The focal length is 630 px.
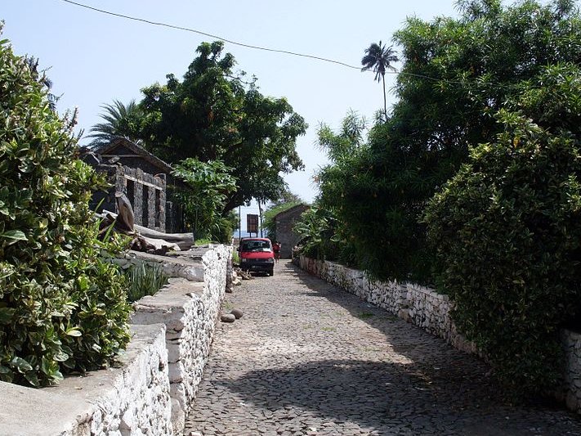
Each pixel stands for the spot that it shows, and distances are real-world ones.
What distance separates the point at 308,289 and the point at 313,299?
358cm

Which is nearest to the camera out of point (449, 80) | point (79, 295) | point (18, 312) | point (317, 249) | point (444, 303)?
point (18, 312)

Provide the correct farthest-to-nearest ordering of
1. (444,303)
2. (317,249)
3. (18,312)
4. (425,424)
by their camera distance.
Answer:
(317,249), (444,303), (425,424), (18,312)

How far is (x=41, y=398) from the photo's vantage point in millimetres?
2758

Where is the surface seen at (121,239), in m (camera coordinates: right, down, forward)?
(-1.17, 0.15, 4.33)

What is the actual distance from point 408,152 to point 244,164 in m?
29.6

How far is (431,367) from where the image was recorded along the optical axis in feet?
31.1

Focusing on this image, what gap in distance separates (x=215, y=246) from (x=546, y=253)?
1196cm

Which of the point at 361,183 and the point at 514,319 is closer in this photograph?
the point at 514,319

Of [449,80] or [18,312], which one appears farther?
[449,80]

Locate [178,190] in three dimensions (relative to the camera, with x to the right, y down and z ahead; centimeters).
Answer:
(-462, -115, 2581)

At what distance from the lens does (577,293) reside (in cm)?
690

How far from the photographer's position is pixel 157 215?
66.5 ft

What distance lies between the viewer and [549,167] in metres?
7.02

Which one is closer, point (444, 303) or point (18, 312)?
point (18, 312)

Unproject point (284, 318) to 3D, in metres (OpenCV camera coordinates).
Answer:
(-0.13, 2.35, 14.59)

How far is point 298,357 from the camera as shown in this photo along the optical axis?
10117 mm

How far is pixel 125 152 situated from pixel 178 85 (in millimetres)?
14424

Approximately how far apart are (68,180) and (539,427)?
17.4 feet

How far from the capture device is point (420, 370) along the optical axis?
931cm

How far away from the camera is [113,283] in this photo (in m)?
3.90

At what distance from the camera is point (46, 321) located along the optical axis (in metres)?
3.12

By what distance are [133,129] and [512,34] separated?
108ft
